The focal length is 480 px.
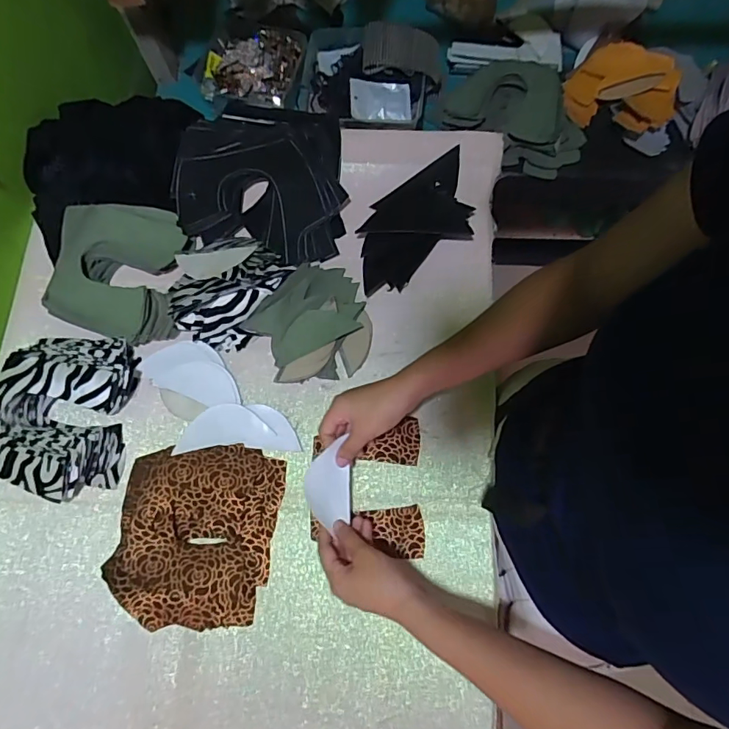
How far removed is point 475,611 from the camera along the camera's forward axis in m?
0.507

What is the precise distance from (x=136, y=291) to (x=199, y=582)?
34.0cm

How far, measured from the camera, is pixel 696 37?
0.887m

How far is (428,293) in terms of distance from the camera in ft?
2.004

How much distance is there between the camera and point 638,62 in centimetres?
78.0

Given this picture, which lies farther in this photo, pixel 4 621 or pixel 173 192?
pixel 173 192

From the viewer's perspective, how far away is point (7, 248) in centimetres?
59.3

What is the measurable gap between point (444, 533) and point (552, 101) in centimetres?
71.3

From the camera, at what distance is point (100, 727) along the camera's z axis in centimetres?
48.2

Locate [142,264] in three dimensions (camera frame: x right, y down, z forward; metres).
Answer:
(-0.280, -0.126, 0.609)

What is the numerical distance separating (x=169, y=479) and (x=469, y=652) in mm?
350

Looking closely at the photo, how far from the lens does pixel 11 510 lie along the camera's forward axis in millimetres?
545

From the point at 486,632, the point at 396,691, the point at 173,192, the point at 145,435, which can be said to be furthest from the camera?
the point at 173,192

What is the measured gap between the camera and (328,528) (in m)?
0.496

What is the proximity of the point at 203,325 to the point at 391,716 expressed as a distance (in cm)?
46.2

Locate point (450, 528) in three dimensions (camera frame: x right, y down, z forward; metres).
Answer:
(0.094, 0.180, 0.530)

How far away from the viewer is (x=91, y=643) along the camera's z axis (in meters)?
0.506

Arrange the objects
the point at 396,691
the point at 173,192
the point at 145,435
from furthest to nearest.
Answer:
the point at 173,192 → the point at 145,435 → the point at 396,691

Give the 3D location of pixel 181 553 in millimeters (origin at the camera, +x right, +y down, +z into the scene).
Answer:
(-195, 202, 515)

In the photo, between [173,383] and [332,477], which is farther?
[173,383]

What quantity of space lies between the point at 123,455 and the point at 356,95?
0.626 metres

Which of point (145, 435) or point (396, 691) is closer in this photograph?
point (396, 691)

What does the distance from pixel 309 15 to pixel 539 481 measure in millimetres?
972
